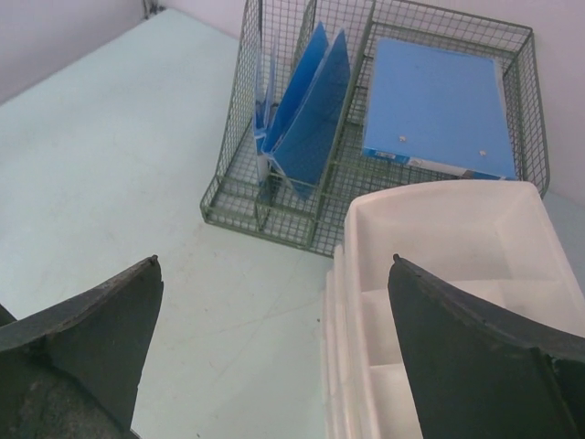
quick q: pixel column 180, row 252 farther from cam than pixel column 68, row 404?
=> Yes
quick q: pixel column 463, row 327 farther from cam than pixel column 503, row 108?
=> No
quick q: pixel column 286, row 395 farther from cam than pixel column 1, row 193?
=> No
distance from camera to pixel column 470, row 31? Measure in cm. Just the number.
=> 60.7
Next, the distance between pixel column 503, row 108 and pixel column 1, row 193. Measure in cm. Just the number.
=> 76.3
